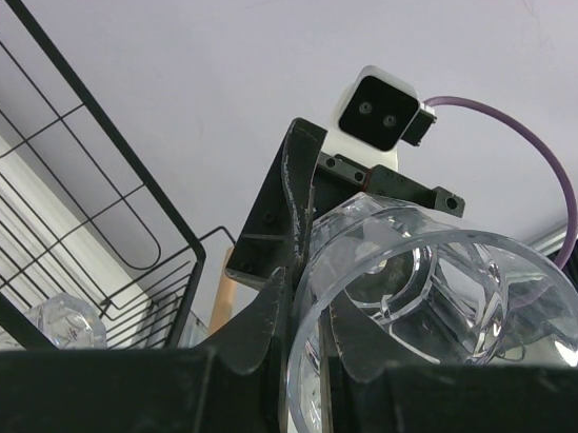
What's the 3D distance the point at (117, 43) to the point at (282, 66)?
Options: 23.3 cm | 39.7 cm
-> 23.3 cm
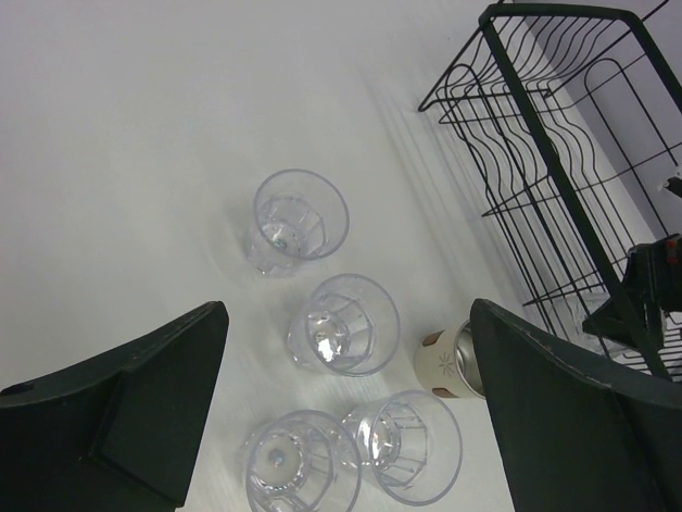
What's the 3D distance the point at (126, 199) to the point at (189, 352)?
Options: 61.1 cm | 17.6 cm | 113.8 cm | 32.7 cm
-> 32.7 cm
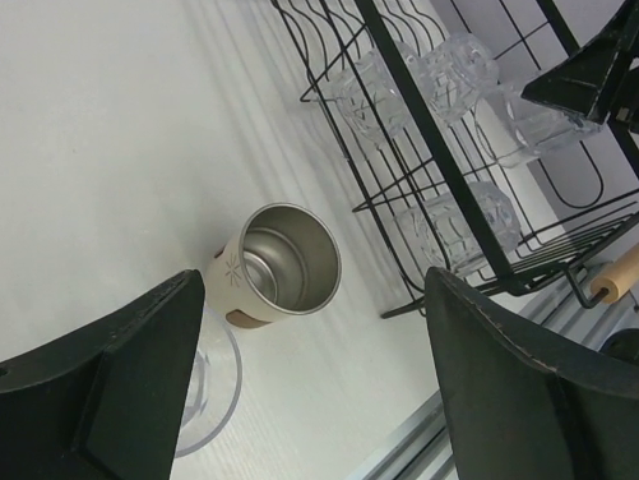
What's the 3D distance the point at (228, 109) to the point at (87, 189)?
Options: 28.2 cm | 15.1 cm
-> 15.1 cm
